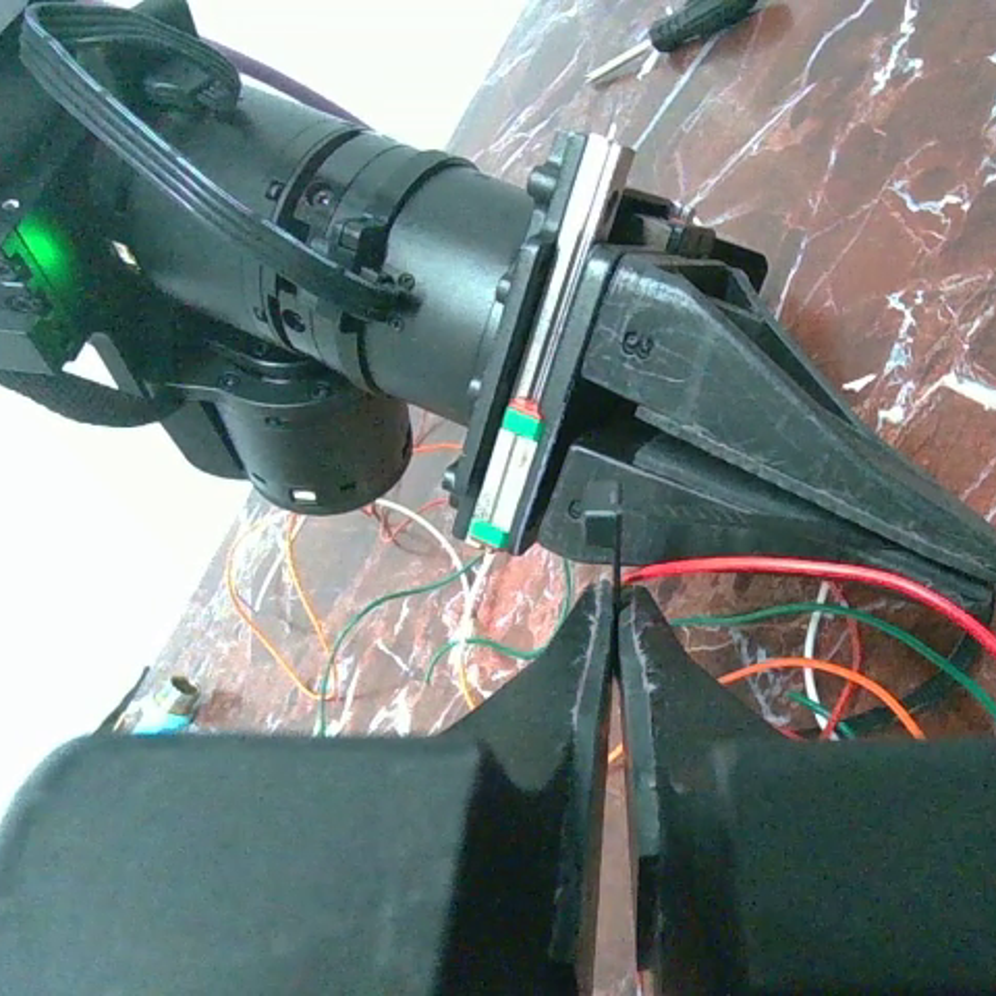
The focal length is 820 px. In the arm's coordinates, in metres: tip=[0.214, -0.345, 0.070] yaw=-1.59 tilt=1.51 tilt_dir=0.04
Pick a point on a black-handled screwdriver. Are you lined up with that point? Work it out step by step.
Black-handled screwdriver: pixel (669, 30)
Spot straight below the gripper: (807, 708)
Gap right in the image ≈ -0.020 m
Gap up in the image ≈ 0.355 m
Image right, in the arm's axes = (cos(yaw), sin(yaw)) = (cos(-1.59), sin(-1.59)) = (-0.019, -1.000)
Image up, in the arm's axes = (-sin(yaw), cos(yaw)) = (1.000, -0.019)
Move = gap right × image right + gap up × image up = -0.020 × (-0.019, -1.000) + 0.355 × (1.000, -0.019) = (0.355, 0.013) m
Goal = tip + move = (0.214, -0.345) + (0.355, 0.013) = (0.569, -0.332) m
Distance to move = √(0.355² + 0.013²) = 0.355 m
Lined up (within 0.02 m)? 0.355 ≥ 0.02, so no
